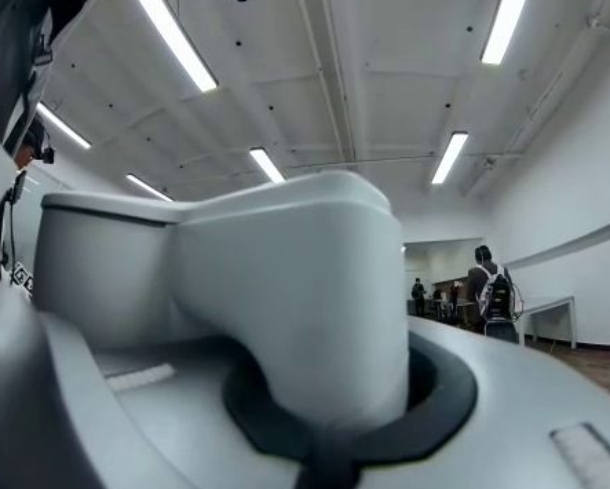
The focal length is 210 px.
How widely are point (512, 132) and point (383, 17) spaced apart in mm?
2354

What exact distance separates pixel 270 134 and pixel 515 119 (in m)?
3.494

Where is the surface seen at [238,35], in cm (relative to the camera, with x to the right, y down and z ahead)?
(-82.8, -202.1, 150.3)

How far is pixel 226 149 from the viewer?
352.0 cm

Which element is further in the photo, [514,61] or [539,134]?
[539,134]

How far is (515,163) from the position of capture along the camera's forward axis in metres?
1.914

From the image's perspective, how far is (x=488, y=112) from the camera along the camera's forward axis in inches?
60.26

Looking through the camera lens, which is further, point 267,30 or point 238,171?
point 238,171

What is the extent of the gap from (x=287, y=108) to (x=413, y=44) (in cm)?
174.2

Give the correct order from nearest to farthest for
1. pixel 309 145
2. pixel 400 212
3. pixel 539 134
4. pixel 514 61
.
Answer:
pixel 514 61 < pixel 539 134 < pixel 309 145 < pixel 400 212

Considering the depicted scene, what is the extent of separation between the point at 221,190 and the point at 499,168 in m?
5.747

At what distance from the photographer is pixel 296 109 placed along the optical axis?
2.428 m

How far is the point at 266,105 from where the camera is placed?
2.450 m

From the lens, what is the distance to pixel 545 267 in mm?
1645

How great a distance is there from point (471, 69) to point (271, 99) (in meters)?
2.410

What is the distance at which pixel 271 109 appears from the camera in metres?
2.499

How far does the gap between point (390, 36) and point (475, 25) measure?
817 mm

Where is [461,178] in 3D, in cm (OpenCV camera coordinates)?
(291.4, -118.0, 302.5)

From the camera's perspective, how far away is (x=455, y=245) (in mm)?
4374

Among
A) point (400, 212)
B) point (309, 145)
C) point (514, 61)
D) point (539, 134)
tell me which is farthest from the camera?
point (400, 212)

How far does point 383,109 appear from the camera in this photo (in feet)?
6.802

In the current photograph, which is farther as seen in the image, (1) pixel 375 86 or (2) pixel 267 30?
(1) pixel 375 86

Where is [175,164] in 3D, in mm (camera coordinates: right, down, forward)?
(-2887, -1584, 4182)
